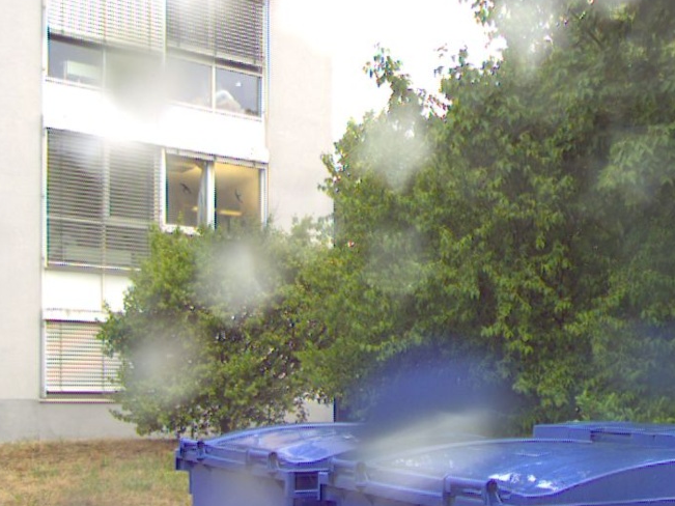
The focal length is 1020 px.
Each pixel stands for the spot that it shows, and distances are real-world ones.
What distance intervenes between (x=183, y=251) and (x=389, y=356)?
5.09 metres

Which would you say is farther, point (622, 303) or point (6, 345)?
point (6, 345)

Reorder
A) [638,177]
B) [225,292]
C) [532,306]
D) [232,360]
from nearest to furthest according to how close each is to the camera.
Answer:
[638,177]
[532,306]
[232,360]
[225,292]

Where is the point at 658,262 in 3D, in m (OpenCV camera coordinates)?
(2.75, 0.08, 8.79)

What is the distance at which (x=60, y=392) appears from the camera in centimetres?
1710

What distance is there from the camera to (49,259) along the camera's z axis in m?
17.3

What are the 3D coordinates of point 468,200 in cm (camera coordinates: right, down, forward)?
(113, -42, 894)

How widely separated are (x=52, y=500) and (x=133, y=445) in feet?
18.0

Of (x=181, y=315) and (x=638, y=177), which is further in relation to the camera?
(x=181, y=315)

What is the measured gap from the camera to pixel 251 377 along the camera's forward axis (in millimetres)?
13403

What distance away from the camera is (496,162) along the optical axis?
8665 mm

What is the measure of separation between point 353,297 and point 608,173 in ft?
11.5

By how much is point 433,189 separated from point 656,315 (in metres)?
2.06

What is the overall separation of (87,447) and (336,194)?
17.6ft

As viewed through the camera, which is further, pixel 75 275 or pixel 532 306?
pixel 75 275

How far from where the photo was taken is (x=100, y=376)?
17.5 m

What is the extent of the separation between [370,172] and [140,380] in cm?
499

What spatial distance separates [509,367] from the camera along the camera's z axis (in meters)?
8.20

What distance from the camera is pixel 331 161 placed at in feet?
33.7

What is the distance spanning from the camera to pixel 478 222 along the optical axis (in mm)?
8422

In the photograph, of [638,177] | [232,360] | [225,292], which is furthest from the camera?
[225,292]

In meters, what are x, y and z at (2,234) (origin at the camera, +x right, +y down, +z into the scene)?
(-5.46, -0.26, 16.89)

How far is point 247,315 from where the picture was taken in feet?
43.7
